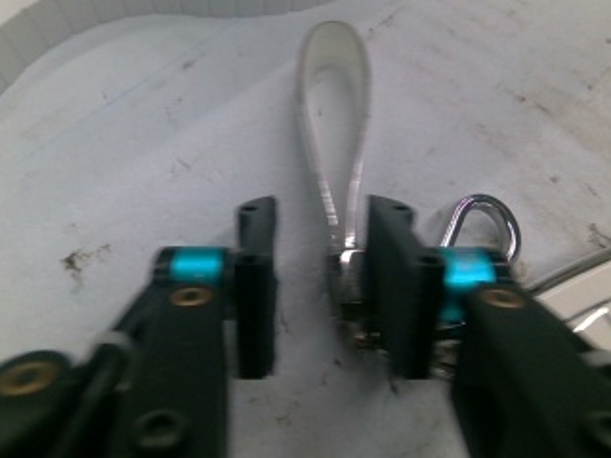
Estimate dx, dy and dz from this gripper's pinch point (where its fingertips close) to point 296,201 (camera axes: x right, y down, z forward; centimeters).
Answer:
(-0.6, -1.5, 0.6)

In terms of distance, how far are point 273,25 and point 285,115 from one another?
1.64 inches

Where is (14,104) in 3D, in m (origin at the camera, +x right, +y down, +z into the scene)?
(-0.095, -0.041, 0.130)

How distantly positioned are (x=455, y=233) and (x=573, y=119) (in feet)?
0.202

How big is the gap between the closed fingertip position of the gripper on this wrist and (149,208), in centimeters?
5.0

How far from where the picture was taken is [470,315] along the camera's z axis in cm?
6.6

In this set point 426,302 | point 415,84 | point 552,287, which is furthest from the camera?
point 415,84

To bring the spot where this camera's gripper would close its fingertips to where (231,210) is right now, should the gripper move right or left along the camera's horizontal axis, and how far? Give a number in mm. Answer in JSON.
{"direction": "left", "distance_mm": 25}

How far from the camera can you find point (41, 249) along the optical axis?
0.110 meters

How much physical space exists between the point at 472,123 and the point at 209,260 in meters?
0.099

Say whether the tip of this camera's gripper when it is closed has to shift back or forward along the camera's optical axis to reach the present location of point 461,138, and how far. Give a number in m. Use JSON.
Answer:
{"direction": "forward", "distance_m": 0.019}

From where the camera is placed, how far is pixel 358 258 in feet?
0.326

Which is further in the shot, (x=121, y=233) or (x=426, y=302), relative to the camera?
(x=121, y=233)

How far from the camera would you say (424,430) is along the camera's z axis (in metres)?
0.097

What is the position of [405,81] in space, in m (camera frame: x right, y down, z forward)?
(0.034, -0.050, 0.142)

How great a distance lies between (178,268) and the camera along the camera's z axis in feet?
0.259

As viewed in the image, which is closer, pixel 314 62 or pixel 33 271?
pixel 33 271

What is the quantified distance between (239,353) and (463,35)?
138 mm

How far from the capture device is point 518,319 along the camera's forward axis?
6.2cm

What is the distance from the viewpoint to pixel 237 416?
0.096m

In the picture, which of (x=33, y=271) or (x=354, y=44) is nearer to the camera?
(x=33, y=271)

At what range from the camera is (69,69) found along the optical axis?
0.137 metres

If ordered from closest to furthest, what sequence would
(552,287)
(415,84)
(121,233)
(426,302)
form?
(426,302) < (552,287) < (121,233) < (415,84)

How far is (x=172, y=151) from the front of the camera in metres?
0.125

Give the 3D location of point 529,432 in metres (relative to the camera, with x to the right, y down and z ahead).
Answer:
(0.026, 0.023, 0.048)

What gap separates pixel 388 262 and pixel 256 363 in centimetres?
3.2
